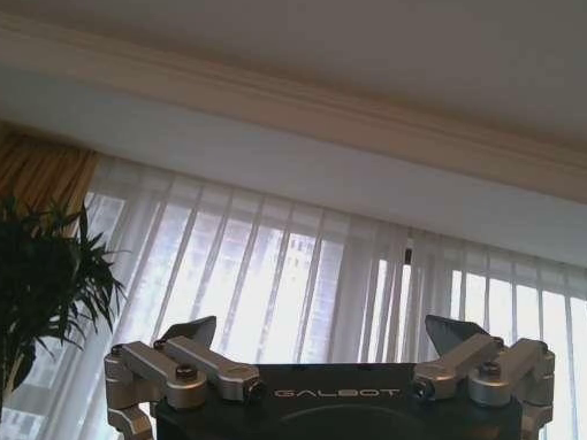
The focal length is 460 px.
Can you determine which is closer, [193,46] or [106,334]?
[193,46]

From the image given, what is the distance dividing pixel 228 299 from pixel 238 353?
0.308 m

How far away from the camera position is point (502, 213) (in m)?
2.281

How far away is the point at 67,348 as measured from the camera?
7.711ft

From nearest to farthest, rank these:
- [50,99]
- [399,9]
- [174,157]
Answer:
[399,9] < [50,99] < [174,157]

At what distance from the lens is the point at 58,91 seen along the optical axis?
2.050 m

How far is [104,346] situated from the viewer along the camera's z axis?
235.3 cm

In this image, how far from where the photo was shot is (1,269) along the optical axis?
1.631 metres

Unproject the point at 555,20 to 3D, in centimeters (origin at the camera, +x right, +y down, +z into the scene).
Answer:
(86.4, -66.2, 147.8)

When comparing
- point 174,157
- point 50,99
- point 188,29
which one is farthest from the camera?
point 174,157

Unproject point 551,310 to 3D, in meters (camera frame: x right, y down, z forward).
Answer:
(1.602, 0.564, 2.780)

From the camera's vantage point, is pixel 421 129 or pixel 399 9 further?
pixel 421 129

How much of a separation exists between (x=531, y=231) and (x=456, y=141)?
2.512 ft

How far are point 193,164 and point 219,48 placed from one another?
754 mm

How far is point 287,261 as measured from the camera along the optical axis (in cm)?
267.8

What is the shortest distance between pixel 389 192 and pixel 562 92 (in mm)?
879

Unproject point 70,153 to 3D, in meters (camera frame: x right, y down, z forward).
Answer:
(-1.287, -0.386, 2.619)

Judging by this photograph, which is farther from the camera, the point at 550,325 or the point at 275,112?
the point at 550,325

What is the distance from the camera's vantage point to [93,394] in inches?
90.24

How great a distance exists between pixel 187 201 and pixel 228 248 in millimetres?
395

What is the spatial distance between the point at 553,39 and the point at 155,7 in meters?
1.472

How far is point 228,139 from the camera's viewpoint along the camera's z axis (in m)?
2.159

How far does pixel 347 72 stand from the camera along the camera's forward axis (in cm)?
191.8
